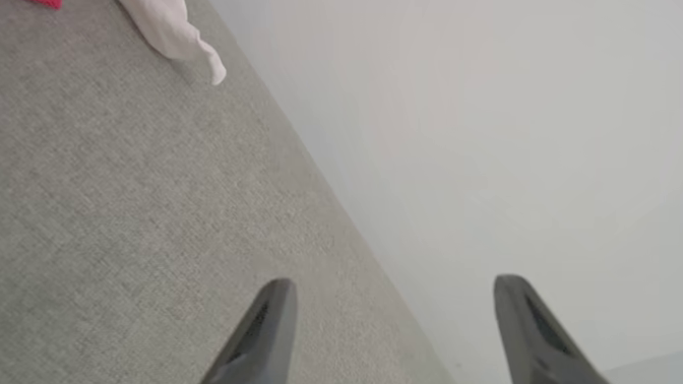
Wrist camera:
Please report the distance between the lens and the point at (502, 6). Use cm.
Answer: 48.6 cm.
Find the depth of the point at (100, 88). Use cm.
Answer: 23.8 cm.
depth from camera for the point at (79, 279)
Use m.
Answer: 0.191 m.
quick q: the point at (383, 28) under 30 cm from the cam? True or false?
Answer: False.
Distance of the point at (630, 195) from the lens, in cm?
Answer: 56.4 cm.
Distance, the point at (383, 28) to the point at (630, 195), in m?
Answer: 0.348 m.
